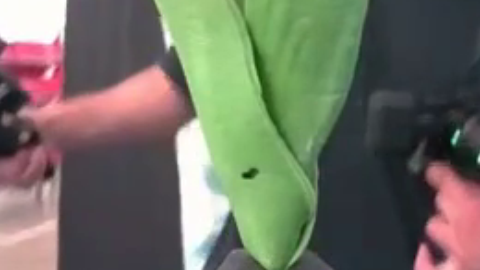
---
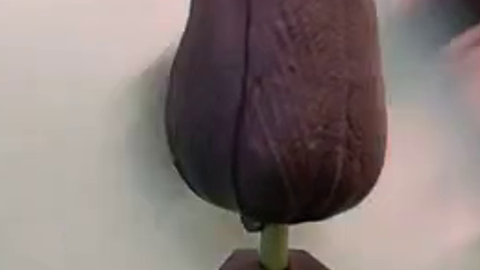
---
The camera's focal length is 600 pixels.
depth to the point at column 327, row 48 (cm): 9
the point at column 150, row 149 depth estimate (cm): 28
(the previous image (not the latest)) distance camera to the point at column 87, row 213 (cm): 249
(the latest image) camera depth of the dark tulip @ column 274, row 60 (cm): 9
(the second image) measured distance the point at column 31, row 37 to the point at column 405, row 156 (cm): 30
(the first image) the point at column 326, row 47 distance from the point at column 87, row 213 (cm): 250
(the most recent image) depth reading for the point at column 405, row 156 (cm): 46
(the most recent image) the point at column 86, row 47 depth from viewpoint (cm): 28
